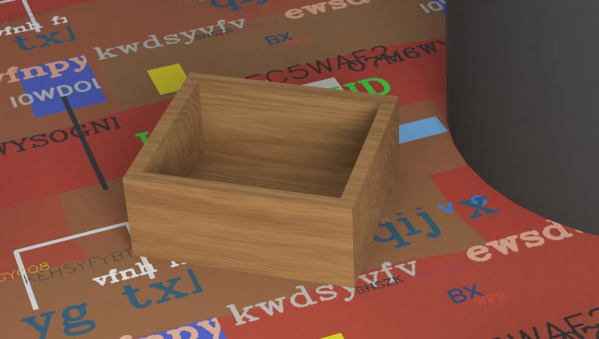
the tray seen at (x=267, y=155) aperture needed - 10.8 cm
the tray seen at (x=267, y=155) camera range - 64.9 cm
